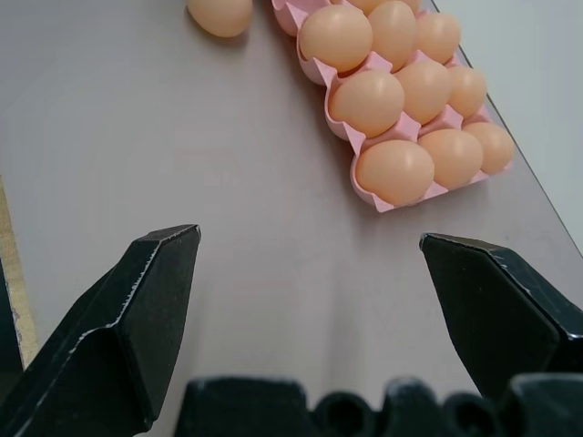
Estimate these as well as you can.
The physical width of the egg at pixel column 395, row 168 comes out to 4.2 cm.
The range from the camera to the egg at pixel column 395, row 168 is 20.3 cm.
